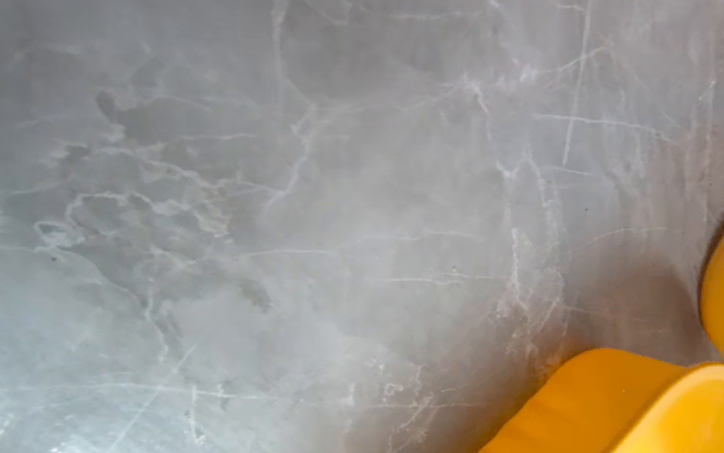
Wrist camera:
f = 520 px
Point (321, 353) appears at a camera distance of 19.3 cm.
Point (253, 45) appears at a camera distance of 17.7 cm.
When point (629, 62) and point (200, 240) are compared by camera distance, the farther is point (629, 62).
The direct distance between point (460, 44) and point (123, 49) works out to 11.0 cm.
Of point (117, 434) and point (460, 44), the one in front from the camera's view is point (117, 434).
